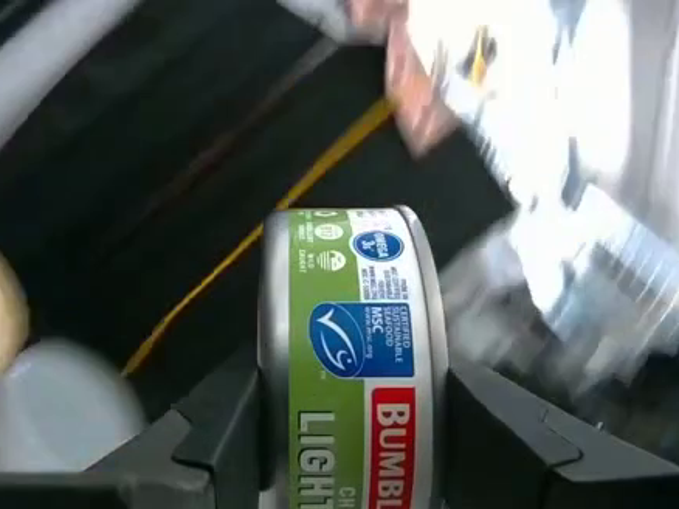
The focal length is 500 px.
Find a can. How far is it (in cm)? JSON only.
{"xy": [352, 339], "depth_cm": 8.5}
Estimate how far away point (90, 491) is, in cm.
3.5
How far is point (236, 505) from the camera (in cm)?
7.3
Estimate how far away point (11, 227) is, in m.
1.238
